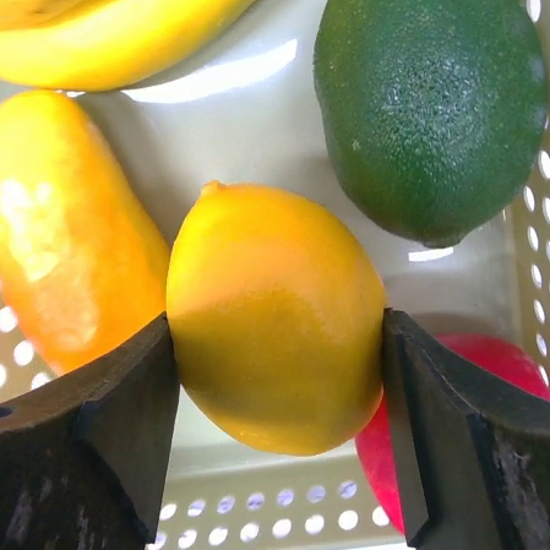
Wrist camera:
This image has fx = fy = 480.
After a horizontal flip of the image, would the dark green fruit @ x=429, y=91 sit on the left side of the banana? Yes.
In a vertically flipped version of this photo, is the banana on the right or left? Left.
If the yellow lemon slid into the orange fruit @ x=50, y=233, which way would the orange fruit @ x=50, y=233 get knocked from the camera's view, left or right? Left.
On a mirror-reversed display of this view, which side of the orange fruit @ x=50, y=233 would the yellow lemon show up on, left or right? Left.
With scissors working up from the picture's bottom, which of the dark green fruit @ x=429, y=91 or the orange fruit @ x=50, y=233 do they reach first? The orange fruit.
